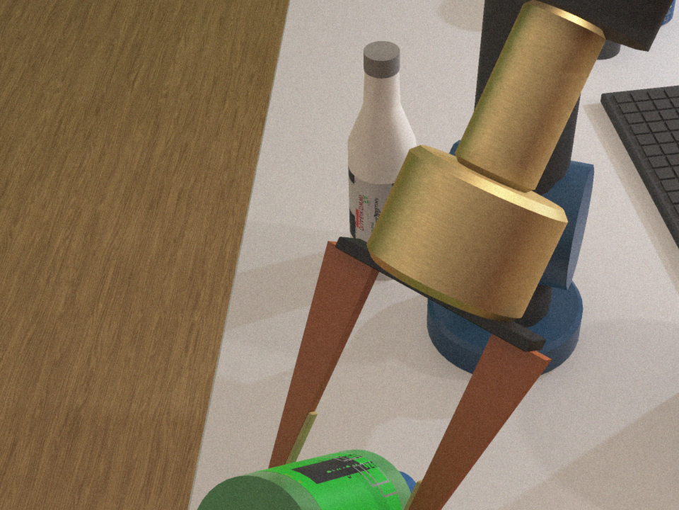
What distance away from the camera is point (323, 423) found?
100.0cm

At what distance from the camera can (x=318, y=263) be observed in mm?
1145

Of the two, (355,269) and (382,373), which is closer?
(355,269)

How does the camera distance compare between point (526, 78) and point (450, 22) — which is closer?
point (526, 78)

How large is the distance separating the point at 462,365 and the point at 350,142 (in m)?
0.214

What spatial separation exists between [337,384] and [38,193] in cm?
185.8

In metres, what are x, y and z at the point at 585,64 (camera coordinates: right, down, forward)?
(0.109, -0.084, 0.536)

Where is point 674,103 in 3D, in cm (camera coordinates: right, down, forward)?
(35.8, -16.1, 129.4)

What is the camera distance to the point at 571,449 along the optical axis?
3.196 feet

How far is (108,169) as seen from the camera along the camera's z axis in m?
2.800

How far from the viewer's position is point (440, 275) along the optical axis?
0.529 m

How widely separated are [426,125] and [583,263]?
10.31 inches

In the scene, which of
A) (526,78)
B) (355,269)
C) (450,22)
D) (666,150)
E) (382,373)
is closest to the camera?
(526,78)

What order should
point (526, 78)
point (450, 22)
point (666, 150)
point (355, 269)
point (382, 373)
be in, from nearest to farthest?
point (526, 78)
point (355, 269)
point (382, 373)
point (666, 150)
point (450, 22)

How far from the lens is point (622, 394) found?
1.015m

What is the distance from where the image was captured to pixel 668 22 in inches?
56.61

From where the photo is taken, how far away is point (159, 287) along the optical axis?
2502 mm

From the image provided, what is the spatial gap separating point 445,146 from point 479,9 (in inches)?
11.06

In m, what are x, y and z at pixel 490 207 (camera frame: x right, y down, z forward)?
(0.065, -0.020, 0.522)

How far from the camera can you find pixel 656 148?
4.058 ft

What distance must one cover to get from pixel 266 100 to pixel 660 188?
1890 millimetres

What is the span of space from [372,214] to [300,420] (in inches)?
19.40

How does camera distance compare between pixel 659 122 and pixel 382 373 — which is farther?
pixel 659 122
